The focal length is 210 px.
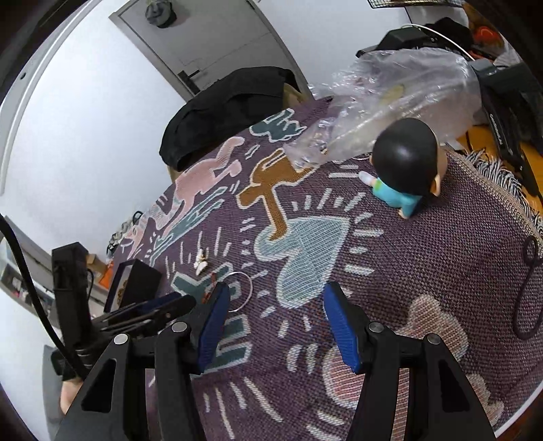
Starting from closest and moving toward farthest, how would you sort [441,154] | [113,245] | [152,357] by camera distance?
[152,357]
[441,154]
[113,245]

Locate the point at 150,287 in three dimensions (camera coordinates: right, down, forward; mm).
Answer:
(-220, 95, 315)

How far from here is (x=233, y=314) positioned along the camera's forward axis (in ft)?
0.707

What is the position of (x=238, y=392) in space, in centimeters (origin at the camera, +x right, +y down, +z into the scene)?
(-3.5, 15.4, 15.8)

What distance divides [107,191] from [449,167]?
2.249 m

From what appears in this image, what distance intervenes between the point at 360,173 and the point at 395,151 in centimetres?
8.7

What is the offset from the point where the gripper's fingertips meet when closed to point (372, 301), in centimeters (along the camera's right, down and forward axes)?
(7.7, 1.8, 2.0)

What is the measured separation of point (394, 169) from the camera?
133 millimetres

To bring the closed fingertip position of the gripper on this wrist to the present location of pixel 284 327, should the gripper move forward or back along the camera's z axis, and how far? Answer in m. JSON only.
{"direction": "forward", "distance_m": 0.049}

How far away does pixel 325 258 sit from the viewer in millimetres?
198

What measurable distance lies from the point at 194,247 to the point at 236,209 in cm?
9.5

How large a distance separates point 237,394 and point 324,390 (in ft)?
0.287

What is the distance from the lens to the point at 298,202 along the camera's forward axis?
261mm

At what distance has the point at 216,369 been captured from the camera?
0.180m

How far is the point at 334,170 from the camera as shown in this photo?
0.260 m

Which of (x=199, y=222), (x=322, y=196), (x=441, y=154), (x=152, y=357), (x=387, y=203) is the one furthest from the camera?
(x=199, y=222)

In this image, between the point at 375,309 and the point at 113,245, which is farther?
the point at 113,245

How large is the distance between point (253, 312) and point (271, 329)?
0.030 metres

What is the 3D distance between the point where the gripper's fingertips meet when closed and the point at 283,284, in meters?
0.079

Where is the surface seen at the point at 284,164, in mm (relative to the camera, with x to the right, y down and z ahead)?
(15, -112, 324)

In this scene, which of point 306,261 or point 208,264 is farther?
point 208,264

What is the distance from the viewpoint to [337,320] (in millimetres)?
91

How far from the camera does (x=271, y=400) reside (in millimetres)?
141

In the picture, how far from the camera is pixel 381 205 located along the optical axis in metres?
0.196

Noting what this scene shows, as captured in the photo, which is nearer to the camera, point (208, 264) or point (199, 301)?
point (199, 301)

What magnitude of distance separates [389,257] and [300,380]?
12.9cm

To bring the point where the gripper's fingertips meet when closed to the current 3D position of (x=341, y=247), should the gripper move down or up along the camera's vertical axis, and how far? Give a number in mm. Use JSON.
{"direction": "up", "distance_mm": 23}
